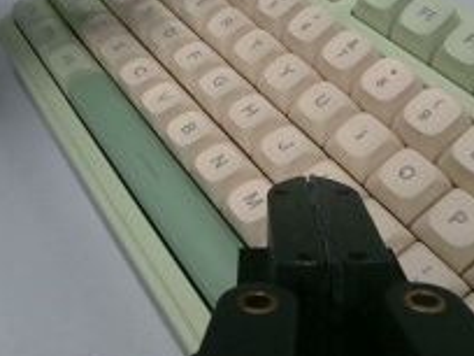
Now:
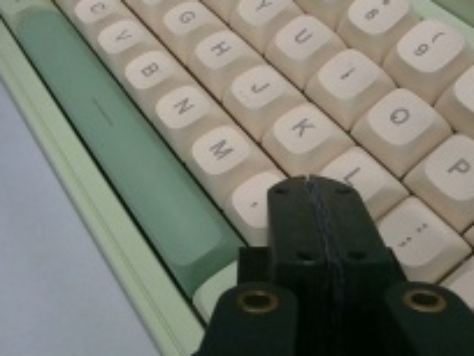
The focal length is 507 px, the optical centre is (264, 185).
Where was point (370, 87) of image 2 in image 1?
[381, 146]
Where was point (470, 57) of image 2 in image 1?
[466, 121]
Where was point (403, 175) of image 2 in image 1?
[410, 224]
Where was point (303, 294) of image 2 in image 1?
on the gripper
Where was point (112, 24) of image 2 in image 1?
[154, 86]
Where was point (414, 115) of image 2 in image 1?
[419, 171]
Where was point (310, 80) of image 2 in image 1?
[328, 139]
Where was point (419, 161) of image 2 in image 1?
[424, 212]
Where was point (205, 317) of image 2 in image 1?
hidden
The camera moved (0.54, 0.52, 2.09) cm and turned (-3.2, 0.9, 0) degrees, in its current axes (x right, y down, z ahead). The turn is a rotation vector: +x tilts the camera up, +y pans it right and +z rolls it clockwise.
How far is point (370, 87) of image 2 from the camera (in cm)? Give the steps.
Same point in image 1: (381, 146)
Lens distortion: small
With the camera's turn undone = (381, 146) rotated by (3.2, -0.9, 0) degrees = (373, 118)
Disparity in y = 118 - 87 = 31 px
Pixels from centre = 118 - 185 = -67 px
Depth = (focal length × move down - pixels from centre × move ahead) / disparity = (507 × 0.52 - (-67) × 2.09) / 31 = (263.64 - (-140.03)) / 31 = 403.67 / 31 = 13.0 cm
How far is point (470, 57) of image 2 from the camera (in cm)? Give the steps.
Same point in image 1: (466, 121)
Lens distortion: small
With the camera's turn undone = (466, 121) rotated by (3.2, -0.9, 0) degrees = (459, 92)
Disparity in y = 92 - 57 = 35 px
Pixels from centre = 92 - 185 = -93 px
Depth = (focal length × move down - pixels from centre × move ahead) / disparity = (507 × 0.52 - (-93) × 2.09) / 35 = (263.64 - (-194.37)) / 35 = 458.01 / 35 = 13.1 cm
